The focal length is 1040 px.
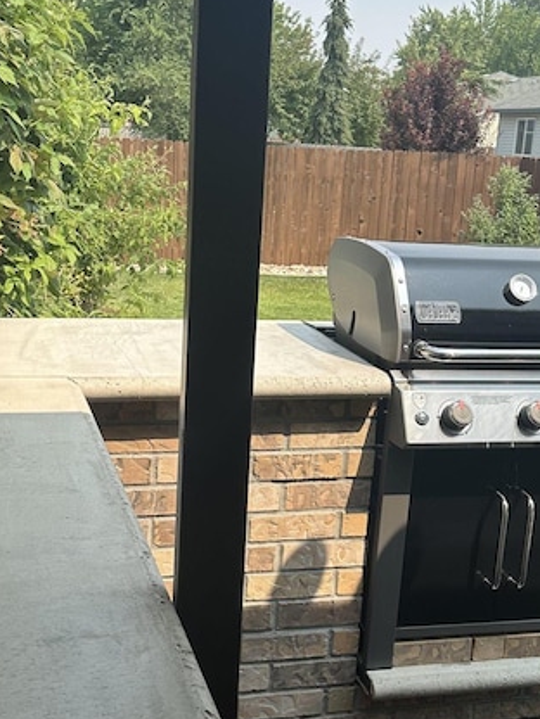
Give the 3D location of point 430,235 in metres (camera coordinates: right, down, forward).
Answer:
(1.98, -1.53, 12.96)

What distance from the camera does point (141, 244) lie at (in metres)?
5.02

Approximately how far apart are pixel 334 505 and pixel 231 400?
1385mm

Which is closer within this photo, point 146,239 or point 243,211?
point 243,211

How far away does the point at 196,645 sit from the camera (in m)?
1.26

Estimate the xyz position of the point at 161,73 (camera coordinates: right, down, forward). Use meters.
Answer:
(-1.65, -4.36, 15.92)

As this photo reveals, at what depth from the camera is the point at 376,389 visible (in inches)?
96.7

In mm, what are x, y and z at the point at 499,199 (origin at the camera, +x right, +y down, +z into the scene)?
(2752, -1922, 12585)

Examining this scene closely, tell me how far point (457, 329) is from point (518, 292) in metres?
0.18

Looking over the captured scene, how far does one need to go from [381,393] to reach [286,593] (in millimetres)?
562

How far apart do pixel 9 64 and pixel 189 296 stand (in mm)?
2818

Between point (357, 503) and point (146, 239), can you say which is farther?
point (146, 239)

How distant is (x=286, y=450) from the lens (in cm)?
251

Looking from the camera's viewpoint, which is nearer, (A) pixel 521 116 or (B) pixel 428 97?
(B) pixel 428 97

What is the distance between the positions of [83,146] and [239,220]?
10.8ft

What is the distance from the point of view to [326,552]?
258 cm

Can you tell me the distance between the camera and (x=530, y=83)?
81.5 ft

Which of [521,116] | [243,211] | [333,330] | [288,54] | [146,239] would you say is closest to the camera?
[243,211]

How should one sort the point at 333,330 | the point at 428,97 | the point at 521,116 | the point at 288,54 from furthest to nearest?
the point at 521,116 → the point at 428,97 → the point at 288,54 → the point at 333,330

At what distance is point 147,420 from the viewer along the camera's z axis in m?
2.45

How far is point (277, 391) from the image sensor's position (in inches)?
93.9

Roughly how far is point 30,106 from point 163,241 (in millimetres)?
1419

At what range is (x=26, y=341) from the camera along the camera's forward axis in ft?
8.70
